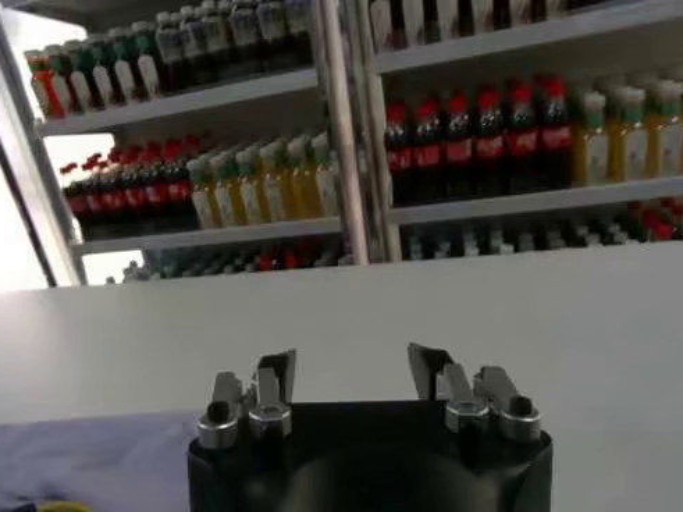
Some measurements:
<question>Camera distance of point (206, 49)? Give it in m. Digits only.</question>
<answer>1.187</answer>
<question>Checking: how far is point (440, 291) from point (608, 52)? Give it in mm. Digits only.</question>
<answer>1100</answer>
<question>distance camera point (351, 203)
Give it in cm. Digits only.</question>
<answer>106.1</answer>
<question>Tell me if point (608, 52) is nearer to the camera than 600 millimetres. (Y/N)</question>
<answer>N.</answer>
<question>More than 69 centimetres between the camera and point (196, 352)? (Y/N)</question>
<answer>N.</answer>
